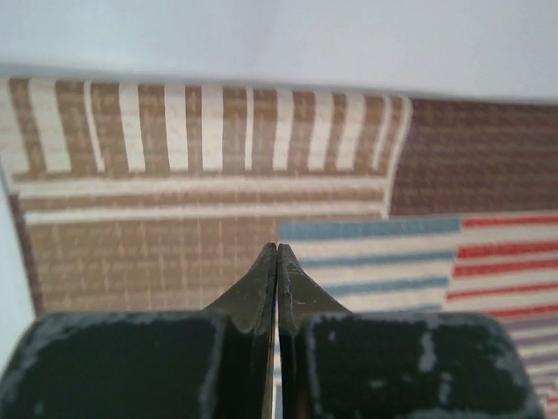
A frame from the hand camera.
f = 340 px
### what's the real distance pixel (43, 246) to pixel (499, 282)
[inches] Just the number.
14.1

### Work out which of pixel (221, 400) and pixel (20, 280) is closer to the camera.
pixel (221, 400)

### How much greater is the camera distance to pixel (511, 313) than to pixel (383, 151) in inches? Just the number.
3.2

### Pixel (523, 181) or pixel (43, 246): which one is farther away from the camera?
pixel (523, 181)

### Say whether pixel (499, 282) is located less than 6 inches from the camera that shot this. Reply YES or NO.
NO.

